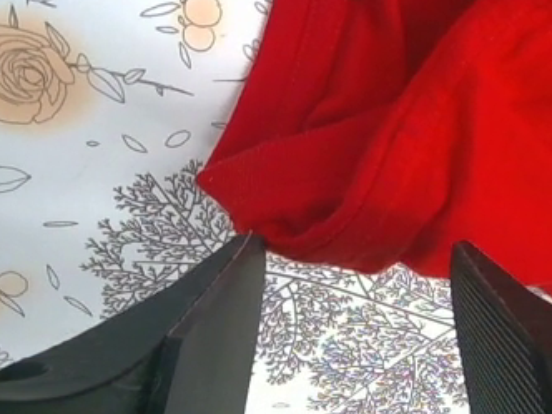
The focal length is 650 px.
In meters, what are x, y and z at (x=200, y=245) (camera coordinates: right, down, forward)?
(-0.023, 0.011, 0.205)

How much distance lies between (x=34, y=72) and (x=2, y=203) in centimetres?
3.9

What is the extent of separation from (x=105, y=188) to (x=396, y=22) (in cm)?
9.5

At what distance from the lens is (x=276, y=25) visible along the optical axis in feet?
0.597

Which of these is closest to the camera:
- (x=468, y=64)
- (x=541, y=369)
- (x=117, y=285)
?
(x=541, y=369)

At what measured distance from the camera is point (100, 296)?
206 millimetres

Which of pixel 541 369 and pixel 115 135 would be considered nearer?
pixel 541 369

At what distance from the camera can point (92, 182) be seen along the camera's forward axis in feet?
0.636

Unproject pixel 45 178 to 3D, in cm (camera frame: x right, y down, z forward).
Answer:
(-6.4, -0.8, 19.2)

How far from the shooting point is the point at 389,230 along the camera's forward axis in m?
0.167

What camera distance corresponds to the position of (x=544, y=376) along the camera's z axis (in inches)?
2.86

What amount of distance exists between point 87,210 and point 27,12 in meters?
0.057

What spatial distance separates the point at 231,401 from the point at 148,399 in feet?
0.150

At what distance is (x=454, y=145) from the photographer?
16.5cm

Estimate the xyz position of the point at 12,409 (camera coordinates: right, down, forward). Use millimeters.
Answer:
(-18, 14, 47)

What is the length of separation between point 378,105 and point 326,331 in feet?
0.272

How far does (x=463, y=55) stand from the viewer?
15.9cm

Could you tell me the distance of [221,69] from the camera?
187mm

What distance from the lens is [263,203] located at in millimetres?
178

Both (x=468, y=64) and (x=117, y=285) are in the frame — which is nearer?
(x=468, y=64)

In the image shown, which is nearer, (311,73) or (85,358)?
(85,358)

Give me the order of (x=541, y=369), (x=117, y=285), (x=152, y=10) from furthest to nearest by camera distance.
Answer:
(x=117, y=285), (x=152, y=10), (x=541, y=369)

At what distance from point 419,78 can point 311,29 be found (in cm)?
3.8
